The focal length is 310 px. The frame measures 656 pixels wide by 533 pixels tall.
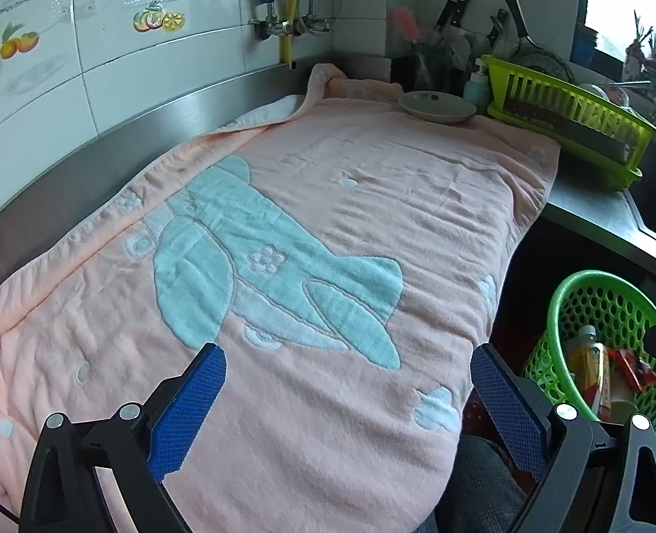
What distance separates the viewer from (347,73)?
28.25 inches

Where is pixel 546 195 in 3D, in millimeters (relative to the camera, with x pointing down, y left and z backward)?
(-111, -341, -385)

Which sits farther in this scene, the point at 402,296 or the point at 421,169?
the point at 421,169

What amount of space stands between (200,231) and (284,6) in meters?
0.541

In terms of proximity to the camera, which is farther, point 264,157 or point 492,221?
point 264,157

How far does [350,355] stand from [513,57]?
0.686 m

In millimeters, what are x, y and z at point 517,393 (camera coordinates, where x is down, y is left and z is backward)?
(38, -55, -72)

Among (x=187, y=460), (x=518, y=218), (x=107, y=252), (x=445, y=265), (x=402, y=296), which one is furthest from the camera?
(x=518, y=218)

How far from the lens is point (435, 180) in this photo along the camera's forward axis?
398 millimetres

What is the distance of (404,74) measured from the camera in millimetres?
672

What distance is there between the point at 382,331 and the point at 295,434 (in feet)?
0.351

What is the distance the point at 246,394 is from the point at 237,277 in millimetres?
121

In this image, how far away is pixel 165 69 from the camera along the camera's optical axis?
38.3 centimetres

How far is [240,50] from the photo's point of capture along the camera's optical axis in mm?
487

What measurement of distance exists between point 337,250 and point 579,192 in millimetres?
474

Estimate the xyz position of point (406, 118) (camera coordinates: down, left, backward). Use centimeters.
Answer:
(-30.7, -15.8, -57.1)

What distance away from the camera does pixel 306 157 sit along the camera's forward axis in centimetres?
45.9

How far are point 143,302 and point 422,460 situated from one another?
0.914 feet

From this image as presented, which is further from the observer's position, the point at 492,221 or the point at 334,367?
the point at 492,221

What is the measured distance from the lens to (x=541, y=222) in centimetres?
44.6

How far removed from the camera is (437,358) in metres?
0.220

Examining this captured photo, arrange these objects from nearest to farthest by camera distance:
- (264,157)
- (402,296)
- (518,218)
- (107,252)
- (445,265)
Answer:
(402,296), (445,265), (107,252), (518,218), (264,157)

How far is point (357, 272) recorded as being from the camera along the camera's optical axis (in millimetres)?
288
